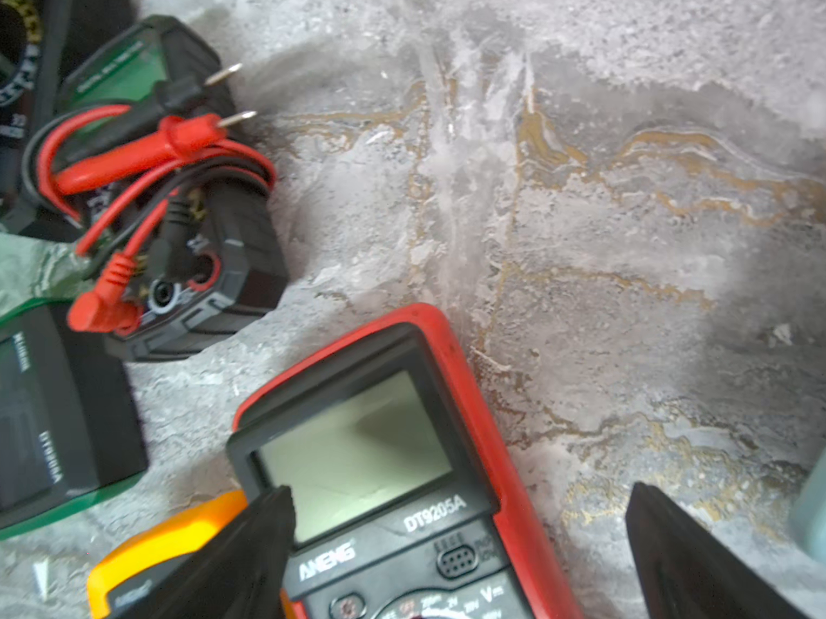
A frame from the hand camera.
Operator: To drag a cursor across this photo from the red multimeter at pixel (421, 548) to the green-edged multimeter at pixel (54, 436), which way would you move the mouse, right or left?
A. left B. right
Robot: A
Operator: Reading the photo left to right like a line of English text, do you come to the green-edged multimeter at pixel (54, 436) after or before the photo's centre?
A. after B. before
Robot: B
